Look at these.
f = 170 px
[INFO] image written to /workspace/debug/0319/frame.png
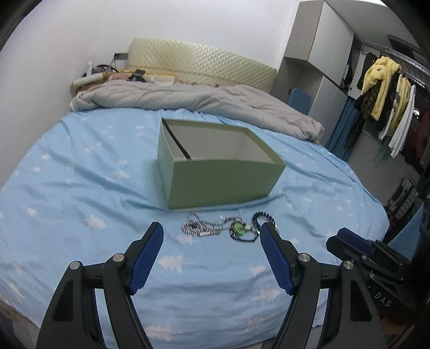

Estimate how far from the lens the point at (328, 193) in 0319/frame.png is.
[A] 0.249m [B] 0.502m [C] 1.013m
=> B
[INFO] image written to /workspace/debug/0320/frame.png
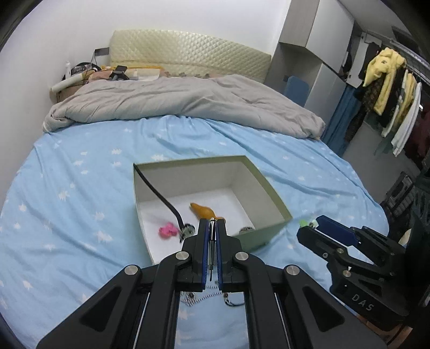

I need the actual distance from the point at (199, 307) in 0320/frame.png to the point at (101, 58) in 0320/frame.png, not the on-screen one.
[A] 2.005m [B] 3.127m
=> A
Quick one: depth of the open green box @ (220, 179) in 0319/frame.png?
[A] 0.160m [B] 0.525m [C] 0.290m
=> C
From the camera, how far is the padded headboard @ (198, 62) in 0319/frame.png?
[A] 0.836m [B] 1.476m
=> B
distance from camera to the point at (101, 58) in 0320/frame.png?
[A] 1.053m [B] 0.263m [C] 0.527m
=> A
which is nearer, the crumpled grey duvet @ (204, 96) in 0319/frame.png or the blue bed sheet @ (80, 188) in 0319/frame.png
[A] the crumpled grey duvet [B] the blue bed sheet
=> B
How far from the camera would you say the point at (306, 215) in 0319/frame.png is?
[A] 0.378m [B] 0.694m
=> A
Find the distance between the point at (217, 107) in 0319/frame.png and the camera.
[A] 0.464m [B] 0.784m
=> B
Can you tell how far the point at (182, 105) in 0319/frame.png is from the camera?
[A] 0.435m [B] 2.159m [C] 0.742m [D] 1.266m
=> C
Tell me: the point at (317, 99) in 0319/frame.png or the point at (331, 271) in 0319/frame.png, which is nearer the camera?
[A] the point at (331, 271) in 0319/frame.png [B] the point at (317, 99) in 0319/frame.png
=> A
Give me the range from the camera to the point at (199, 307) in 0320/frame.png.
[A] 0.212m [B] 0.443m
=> A
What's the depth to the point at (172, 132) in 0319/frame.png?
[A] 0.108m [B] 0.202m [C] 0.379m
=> C
